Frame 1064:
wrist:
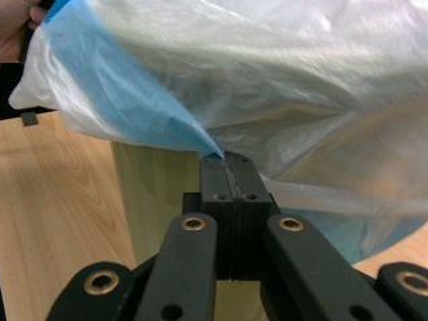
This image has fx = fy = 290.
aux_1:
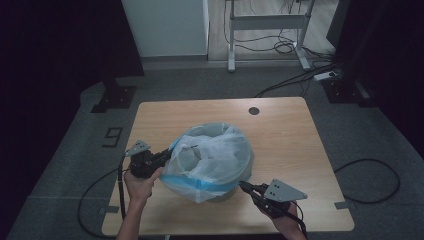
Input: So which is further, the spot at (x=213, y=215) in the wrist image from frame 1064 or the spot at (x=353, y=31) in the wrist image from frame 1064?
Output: The spot at (x=353, y=31) in the wrist image from frame 1064
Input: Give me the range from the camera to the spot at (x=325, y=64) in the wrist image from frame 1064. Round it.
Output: 9 cm
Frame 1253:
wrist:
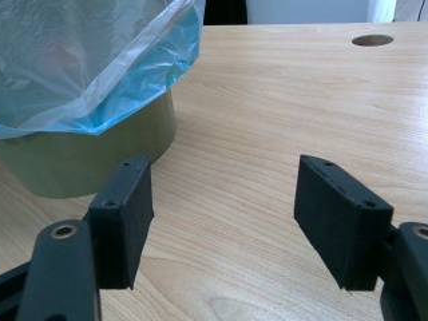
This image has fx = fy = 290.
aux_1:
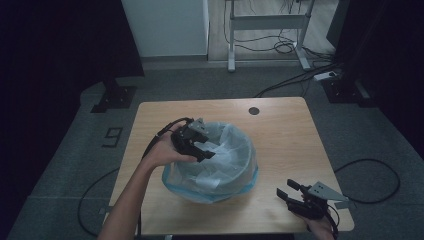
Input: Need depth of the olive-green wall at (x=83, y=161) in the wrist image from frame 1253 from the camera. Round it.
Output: 22 cm
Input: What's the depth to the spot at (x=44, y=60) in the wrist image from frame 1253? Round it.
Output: 17 cm
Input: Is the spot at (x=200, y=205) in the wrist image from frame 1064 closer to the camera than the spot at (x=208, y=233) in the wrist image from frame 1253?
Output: Yes
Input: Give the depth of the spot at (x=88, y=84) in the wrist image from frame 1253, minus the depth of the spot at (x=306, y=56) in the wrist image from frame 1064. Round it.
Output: 9 cm
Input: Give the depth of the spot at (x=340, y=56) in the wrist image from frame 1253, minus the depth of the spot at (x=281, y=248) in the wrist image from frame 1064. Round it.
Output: 31 cm
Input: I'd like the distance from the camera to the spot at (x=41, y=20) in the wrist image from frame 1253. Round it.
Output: 16 cm
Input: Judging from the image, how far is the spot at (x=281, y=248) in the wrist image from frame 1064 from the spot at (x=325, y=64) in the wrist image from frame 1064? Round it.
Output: 6 cm
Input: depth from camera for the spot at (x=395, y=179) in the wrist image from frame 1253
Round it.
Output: 20 cm
